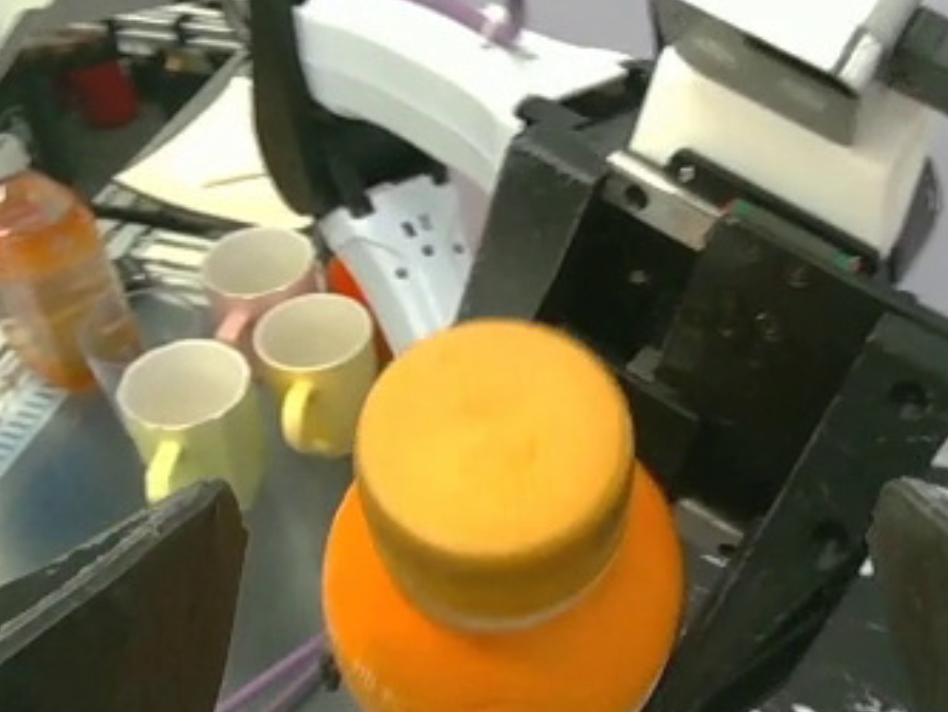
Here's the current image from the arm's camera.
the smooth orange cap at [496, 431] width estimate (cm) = 3.7
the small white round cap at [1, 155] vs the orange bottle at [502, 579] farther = small white round cap
